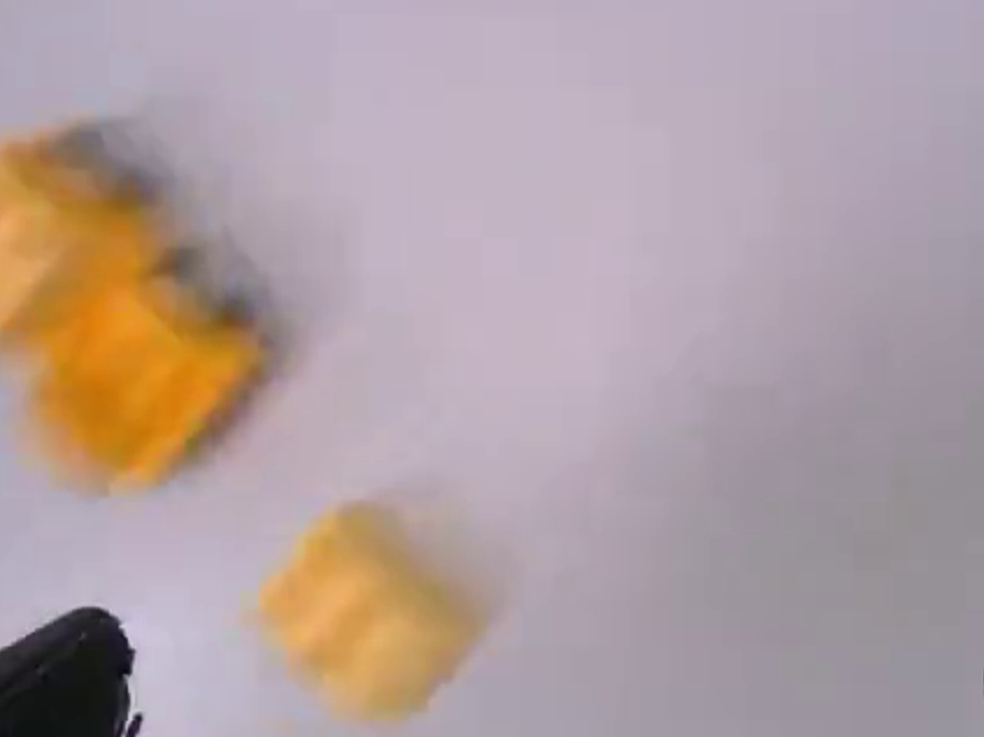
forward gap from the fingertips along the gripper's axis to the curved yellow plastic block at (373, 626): 0.095 m
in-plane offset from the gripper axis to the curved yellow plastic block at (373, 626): 0.046 m to the left, then 0.089 m down
